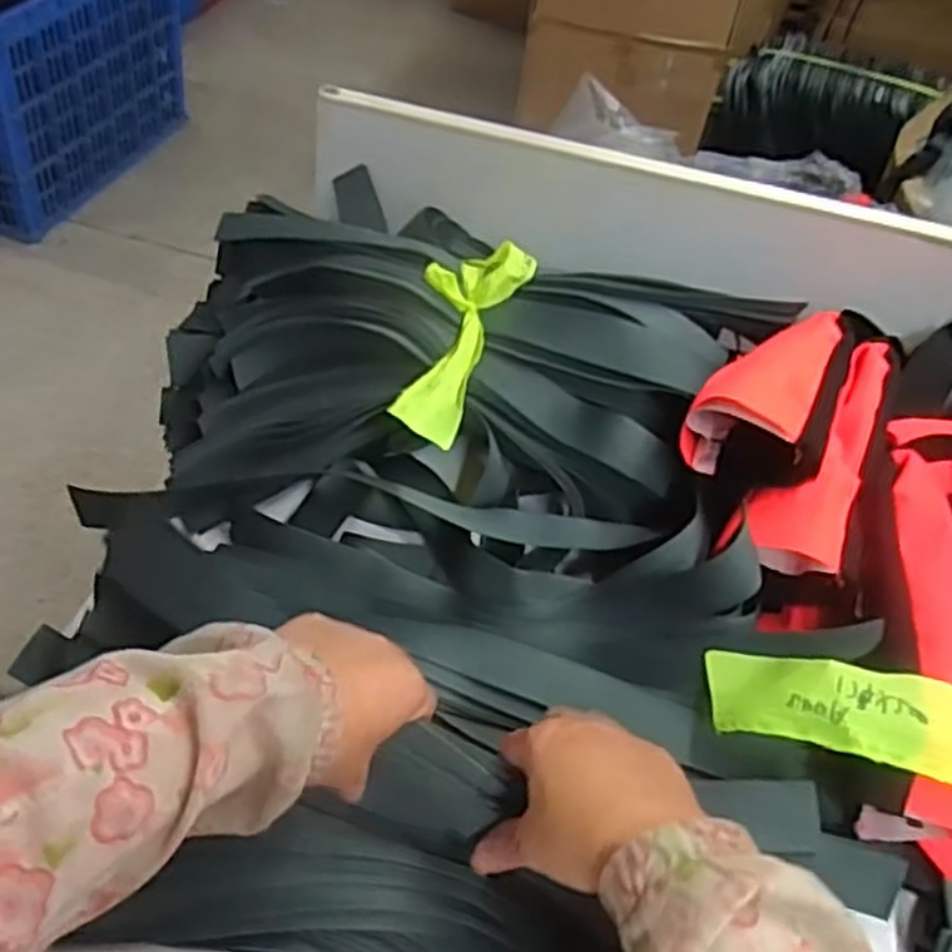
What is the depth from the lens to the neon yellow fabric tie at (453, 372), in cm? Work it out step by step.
Opposite edges: (511, 242), (418, 437)
Physical size parallel to the image plane ≈ 15.7 cm
Size in the image = sqrt((511 - 418)^2 + (437 - 242)^2) = 216 px
Focal length ≈ 900 px
Distance from the camera = focal length * physical size / size in the image = 900 * 15.7 / 216 = 65.4 cm
